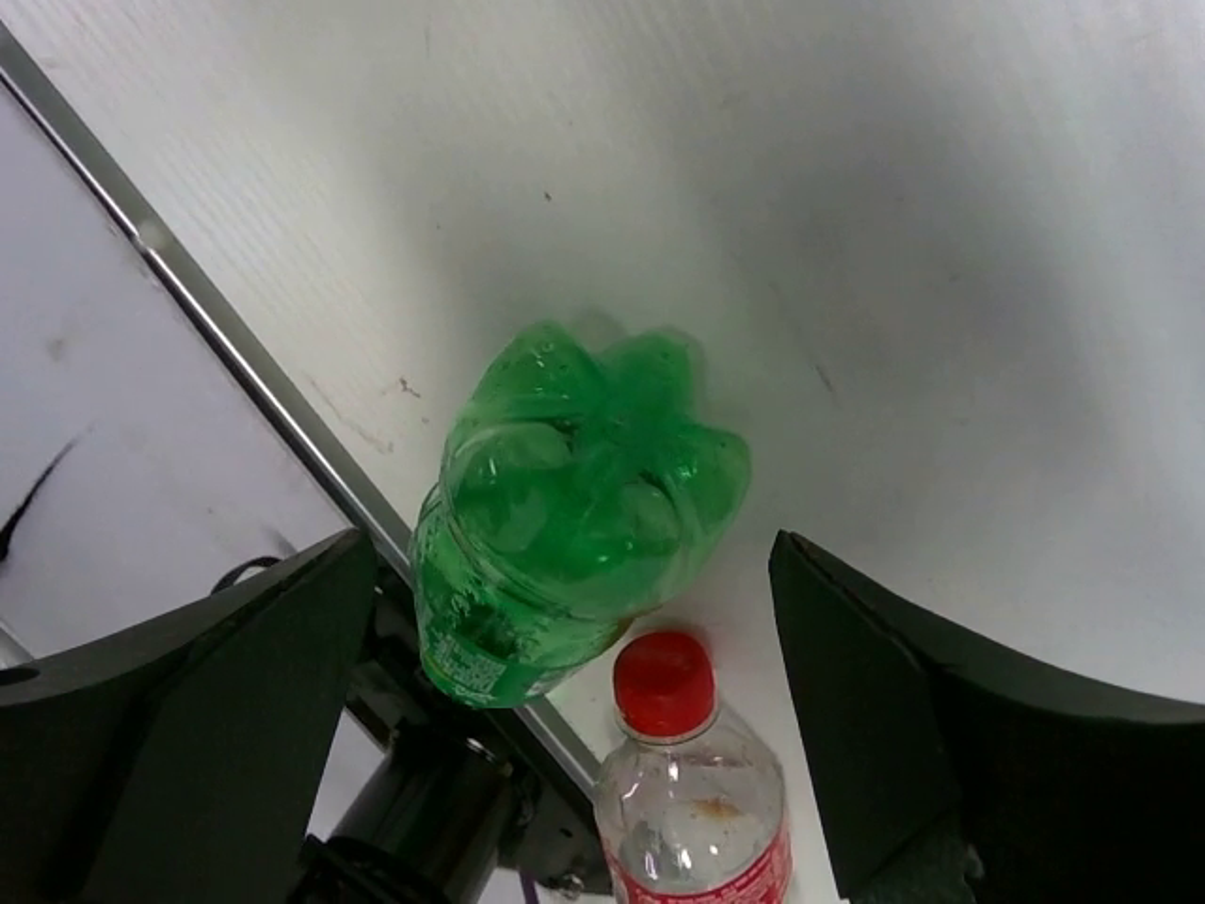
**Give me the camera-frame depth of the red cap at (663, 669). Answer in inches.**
8.6 in.

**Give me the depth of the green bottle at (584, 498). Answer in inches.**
5.3 in.

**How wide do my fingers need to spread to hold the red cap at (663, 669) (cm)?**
2.9 cm.

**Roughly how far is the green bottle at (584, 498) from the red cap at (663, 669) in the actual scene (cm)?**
10.2 cm.

